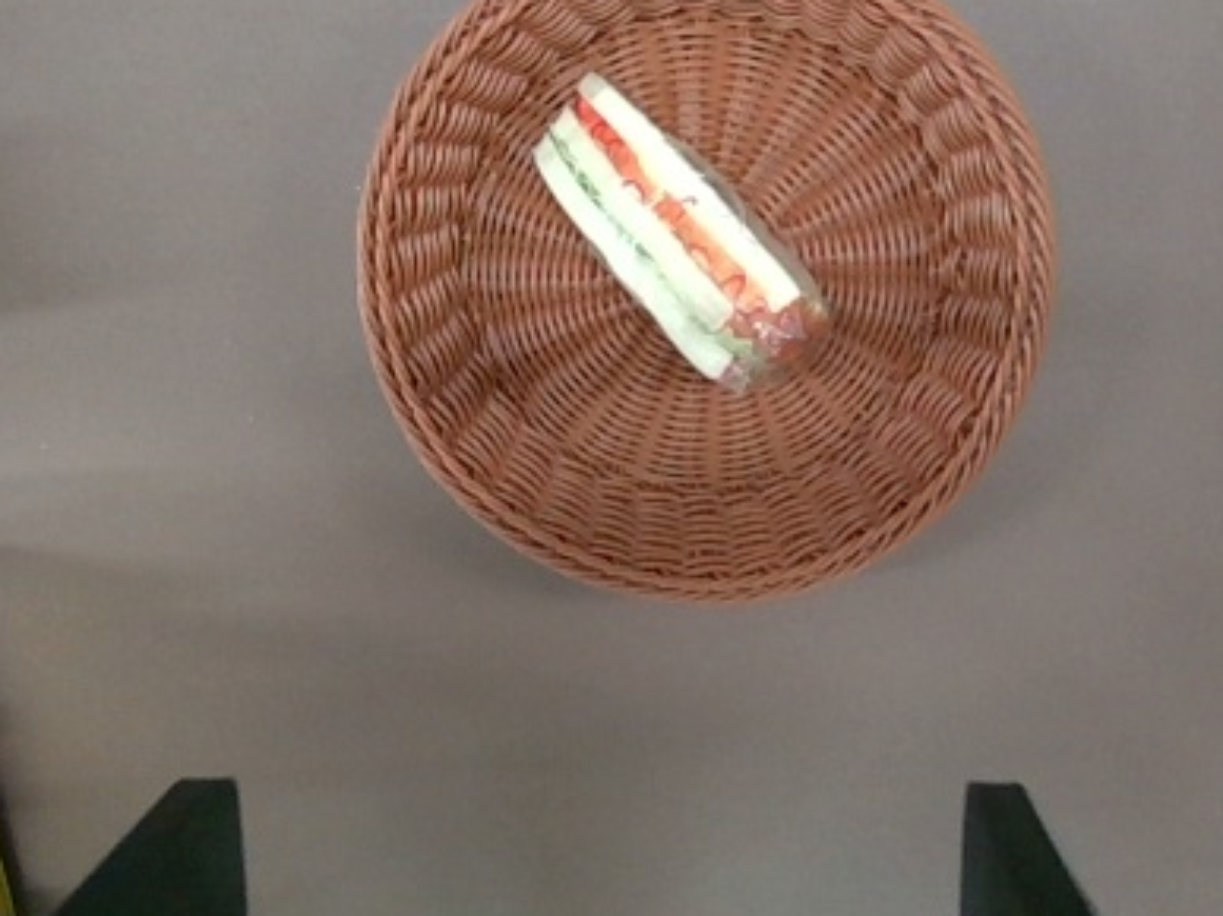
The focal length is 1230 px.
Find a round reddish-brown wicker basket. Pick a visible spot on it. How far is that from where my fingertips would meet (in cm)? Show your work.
Where the fingertips would meet: pixel (612, 800), depth: about 16.3 cm
Round reddish-brown wicker basket: pixel (861, 121), depth: about 53.6 cm
Ahead = object depth - fingertip depth = 53.6 - 16.3 = 37.3 cm
Right of the fingertips: about 8.1 cm
Down from the fingertips: about -17.8 cm
Total distance = sqrt(ahead^2 + right^2 + down^2) = sqrt(37.3^2 + 8.1^2 + (-17.8)^2) = 42.1 cm
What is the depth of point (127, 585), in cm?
61.4
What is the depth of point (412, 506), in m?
0.60
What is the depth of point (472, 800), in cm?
64.6
